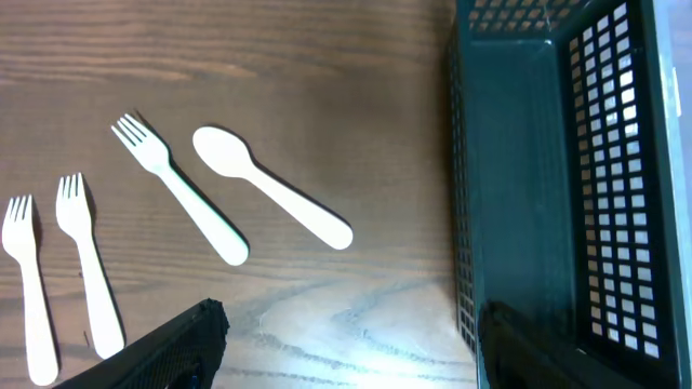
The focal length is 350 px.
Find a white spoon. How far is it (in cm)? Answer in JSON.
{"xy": [220, 146], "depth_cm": 30.5}
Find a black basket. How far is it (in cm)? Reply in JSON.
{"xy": [573, 250], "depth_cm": 29.6}
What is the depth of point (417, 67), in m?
0.314
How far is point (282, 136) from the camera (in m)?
0.309
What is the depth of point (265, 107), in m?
0.311
